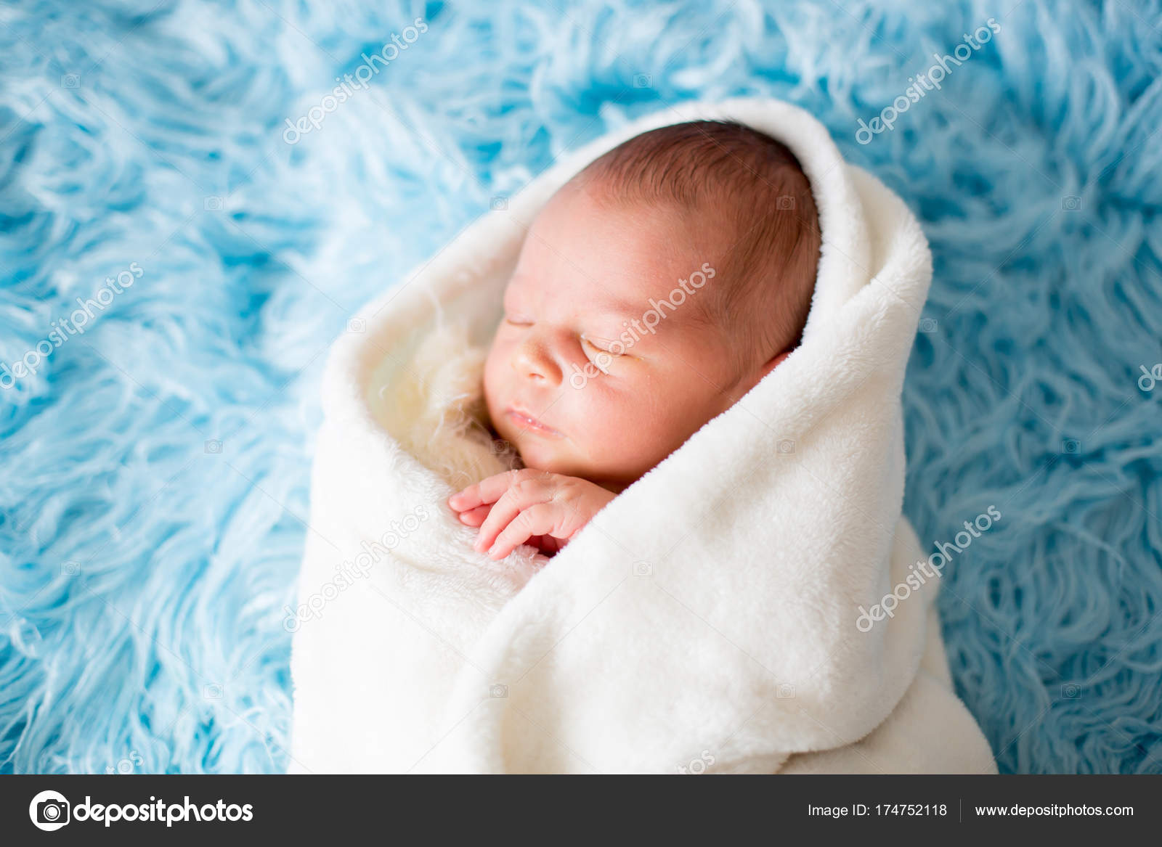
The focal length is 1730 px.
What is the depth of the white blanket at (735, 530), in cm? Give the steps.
Endpoints: (290, 756), (994, 756)
True size ≈ 23.0 cm
Size in the image = 994 - 290 = 704 px
Distance from the camera = focal length × true size / size in the image = 1730 × 23.0 / 704 = 56.5 cm
